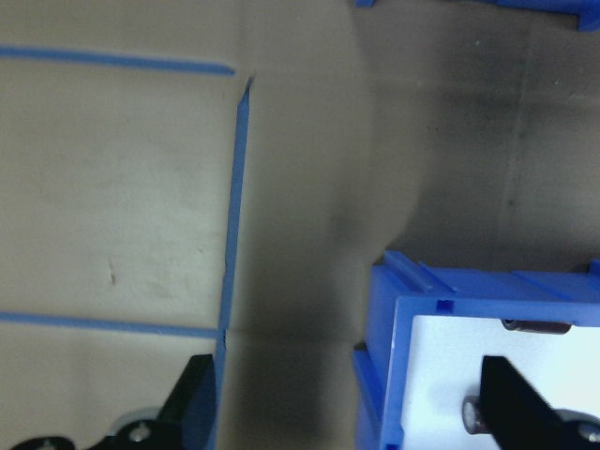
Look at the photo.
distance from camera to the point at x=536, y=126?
In camera coordinates, the point at x=536, y=126 has a depth of 35.8 cm.

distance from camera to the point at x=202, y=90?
In camera coordinates, the point at x=202, y=90 has a depth of 34.4 cm.

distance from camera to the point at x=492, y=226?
In camera coordinates, the point at x=492, y=226 has a depth of 37.2 cm.

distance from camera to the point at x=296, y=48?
In camera coordinates, the point at x=296, y=48 has a depth of 34.1 cm.

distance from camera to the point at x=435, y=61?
In camera coordinates, the point at x=435, y=61 has a depth of 34.6 cm.

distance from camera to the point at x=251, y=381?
In camera coordinates, the point at x=251, y=381 has a depth of 38.9 cm.

